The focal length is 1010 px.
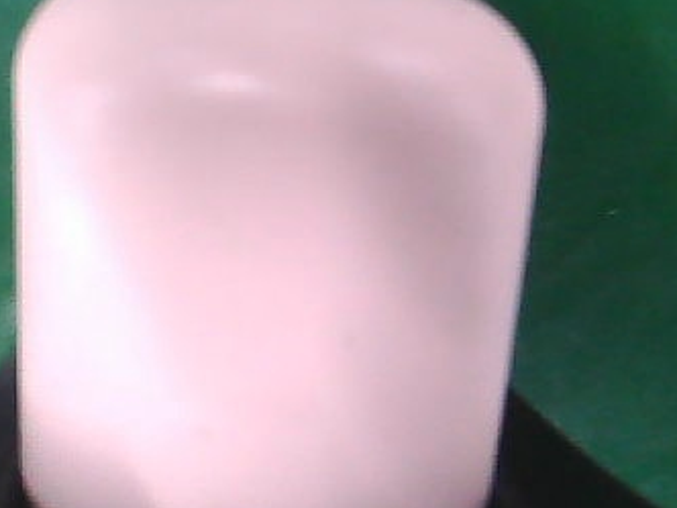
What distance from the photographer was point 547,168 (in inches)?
8.56

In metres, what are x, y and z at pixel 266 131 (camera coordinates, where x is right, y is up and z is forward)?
(-0.006, 0.010, 0.079)

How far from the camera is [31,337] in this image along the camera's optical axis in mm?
90

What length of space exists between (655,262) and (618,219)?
0.013 m

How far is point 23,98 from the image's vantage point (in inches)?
3.27

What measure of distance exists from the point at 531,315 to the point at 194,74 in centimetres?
16.5

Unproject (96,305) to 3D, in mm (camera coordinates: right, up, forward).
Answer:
(-20, -4, 84)

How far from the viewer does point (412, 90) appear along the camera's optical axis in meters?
0.082

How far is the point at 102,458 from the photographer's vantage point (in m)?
0.087

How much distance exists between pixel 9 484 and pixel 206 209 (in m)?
0.038

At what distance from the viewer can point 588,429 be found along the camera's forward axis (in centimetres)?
24.5

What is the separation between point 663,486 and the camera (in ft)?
0.824

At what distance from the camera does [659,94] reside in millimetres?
211

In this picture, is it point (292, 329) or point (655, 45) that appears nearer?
point (292, 329)

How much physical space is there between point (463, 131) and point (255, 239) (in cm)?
1.9

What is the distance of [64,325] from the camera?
0.281 ft

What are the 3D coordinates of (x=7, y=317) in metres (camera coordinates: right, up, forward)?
(-0.077, -0.015, 0.231)

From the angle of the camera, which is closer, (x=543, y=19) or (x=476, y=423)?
(x=476, y=423)
